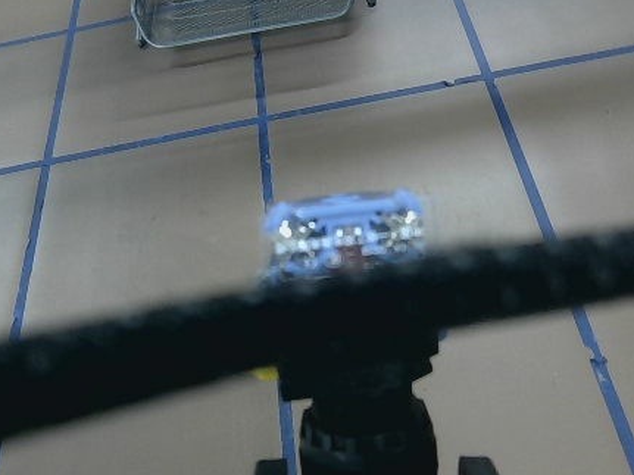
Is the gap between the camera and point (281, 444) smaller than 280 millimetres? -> no
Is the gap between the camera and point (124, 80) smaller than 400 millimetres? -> no
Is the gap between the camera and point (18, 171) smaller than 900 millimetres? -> yes
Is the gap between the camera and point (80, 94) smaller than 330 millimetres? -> no
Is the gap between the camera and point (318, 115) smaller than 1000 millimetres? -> yes
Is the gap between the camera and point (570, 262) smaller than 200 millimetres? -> yes
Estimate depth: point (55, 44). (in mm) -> Estimated at 866 millimetres.
